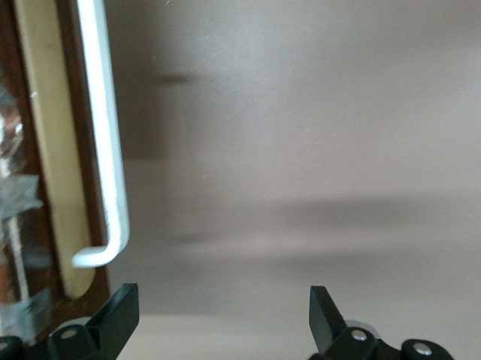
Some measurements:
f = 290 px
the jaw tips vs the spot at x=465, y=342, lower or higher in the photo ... higher
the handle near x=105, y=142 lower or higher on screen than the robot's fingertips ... higher
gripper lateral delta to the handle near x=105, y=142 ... left by 7cm
